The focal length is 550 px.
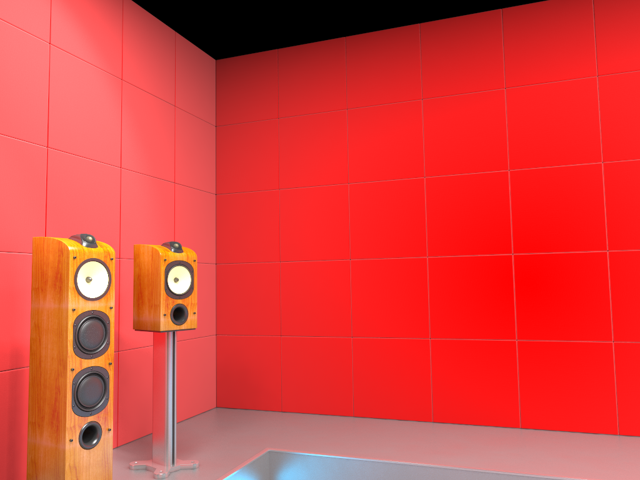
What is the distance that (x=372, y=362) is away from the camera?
11.5 ft

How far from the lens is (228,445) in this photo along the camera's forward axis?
2939mm

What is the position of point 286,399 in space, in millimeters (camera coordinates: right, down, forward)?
(-222, 1058, 3687)

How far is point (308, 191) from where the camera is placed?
3737 millimetres

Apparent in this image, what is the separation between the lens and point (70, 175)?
271 cm

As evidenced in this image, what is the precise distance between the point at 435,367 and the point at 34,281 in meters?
2.27

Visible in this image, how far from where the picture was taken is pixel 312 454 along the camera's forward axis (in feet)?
9.06

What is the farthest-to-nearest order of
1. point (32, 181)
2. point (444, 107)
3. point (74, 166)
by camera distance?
point (444, 107) → point (74, 166) → point (32, 181)

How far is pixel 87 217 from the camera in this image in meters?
2.81

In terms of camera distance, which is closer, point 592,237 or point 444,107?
point 592,237

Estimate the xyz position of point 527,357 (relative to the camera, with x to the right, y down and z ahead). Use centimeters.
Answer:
(119, 67, 319)

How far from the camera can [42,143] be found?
2.56 metres

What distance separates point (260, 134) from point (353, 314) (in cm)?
141

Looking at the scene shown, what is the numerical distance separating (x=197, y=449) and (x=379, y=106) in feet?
7.62

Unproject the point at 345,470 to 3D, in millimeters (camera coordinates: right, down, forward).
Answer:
(123, 1124, 2697)

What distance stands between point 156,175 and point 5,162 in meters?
1.04

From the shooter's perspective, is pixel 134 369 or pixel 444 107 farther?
pixel 444 107

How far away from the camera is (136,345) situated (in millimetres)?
3111

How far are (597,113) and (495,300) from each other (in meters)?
1.21

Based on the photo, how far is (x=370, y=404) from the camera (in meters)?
3.48

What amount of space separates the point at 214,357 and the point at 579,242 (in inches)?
96.8

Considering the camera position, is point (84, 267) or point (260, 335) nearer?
point (84, 267)

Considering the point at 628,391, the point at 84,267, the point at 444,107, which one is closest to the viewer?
the point at 84,267
